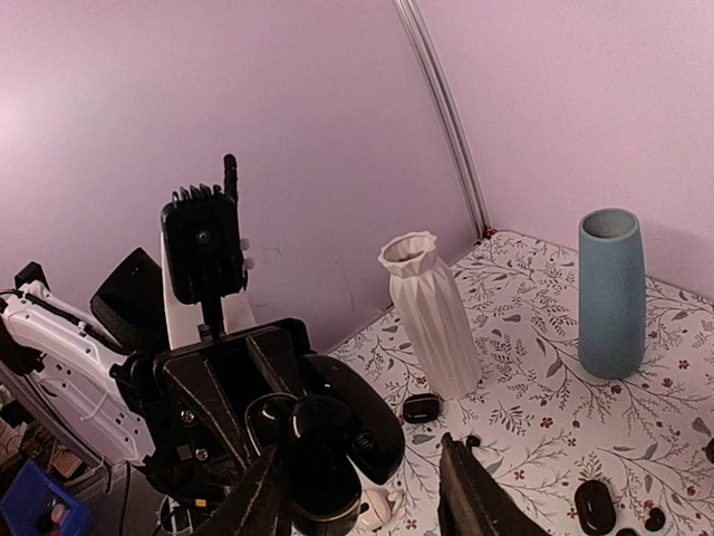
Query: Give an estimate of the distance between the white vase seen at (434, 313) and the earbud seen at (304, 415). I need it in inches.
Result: Just about 13.6 in.
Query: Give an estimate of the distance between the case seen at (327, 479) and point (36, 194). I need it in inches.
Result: Just about 25.9 in.
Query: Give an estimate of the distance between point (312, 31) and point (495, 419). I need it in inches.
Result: Just about 27.3 in.
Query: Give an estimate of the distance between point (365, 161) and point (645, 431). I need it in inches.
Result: Just about 25.3 in.
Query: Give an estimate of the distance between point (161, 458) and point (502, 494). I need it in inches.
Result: Just about 20.3 in.
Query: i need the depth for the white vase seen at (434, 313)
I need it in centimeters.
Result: The camera is 43.0 cm from the white vase seen at (434, 313).
